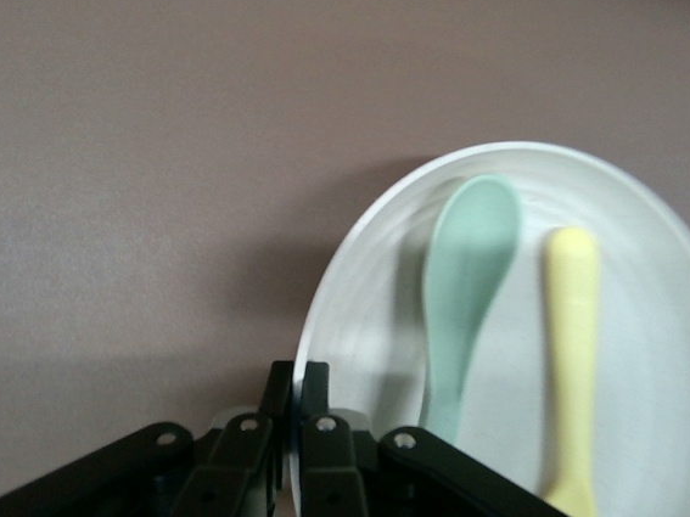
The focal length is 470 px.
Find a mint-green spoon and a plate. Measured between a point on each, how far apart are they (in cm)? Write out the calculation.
Mint-green spoon: at (472, 248), depth ≈ 18.6 cm
Plate: at (654, 447), depth ≈ 19.9 cm
Difference across the image ≈ 11.8 cm
Depth difference = 19.9 - 18.6 = 1.3 cm
Total distance = √(difference across the image² + depth difference²) = √(11.8² + 1.3²) = 11.9 cm
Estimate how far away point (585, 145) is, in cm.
22.3
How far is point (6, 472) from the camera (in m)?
0.18
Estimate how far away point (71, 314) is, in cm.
18.5
